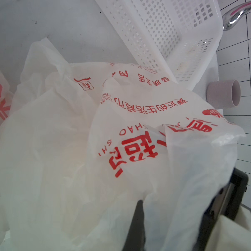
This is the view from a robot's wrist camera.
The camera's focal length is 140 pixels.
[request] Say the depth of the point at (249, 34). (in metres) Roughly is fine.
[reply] Approx. 0.47 metres.
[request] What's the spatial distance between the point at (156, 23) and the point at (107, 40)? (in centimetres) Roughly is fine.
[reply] Approx. 16 centimetres.
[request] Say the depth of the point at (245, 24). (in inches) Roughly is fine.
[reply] Approx. 19 inches.
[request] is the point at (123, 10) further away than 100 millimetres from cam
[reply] Yes.
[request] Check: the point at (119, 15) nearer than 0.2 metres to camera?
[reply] No.
